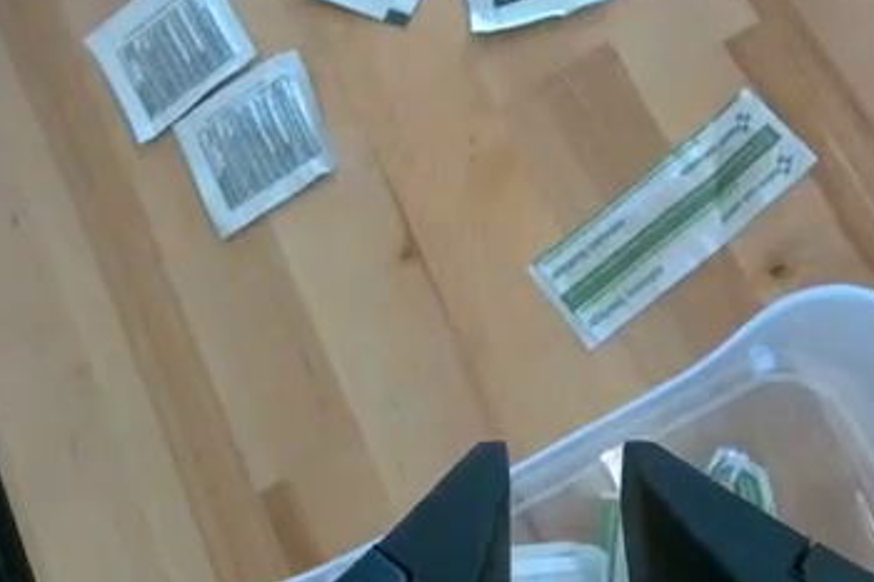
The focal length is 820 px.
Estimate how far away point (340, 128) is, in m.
0.288
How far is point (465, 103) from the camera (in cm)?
27.8
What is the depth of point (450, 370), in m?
0.269
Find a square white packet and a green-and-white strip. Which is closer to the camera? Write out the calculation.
Square white packet: at (255, 148), depth ~ 29.4 cm
Green-and-white strip: at (672, 218), depth ~ 25.7 cm
Compare the depths: 25.7 < 29.4
Closer: green-and-white strip
